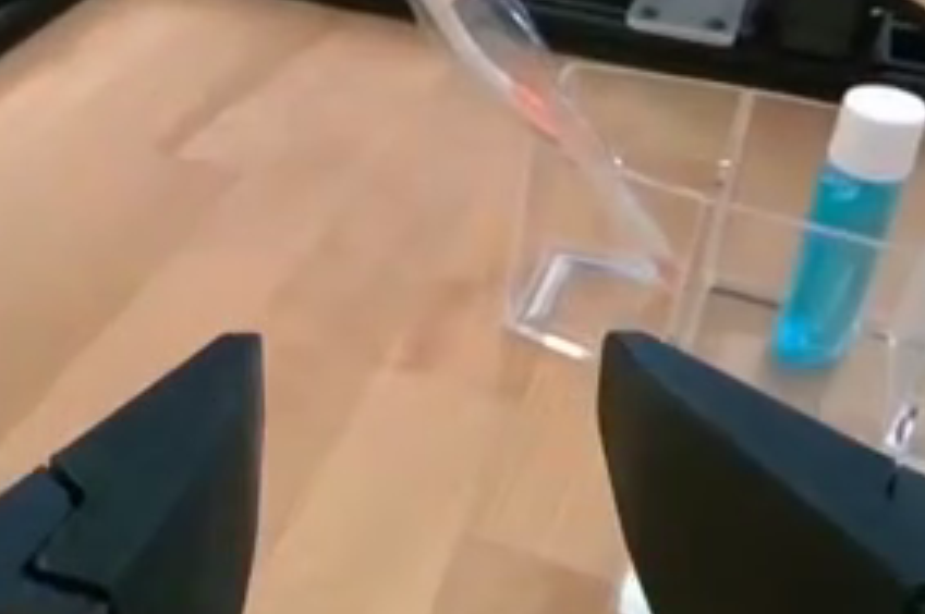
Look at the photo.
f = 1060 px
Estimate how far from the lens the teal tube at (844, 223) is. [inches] It's 12.3 in away.
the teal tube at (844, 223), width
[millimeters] Maybe 22 mm.
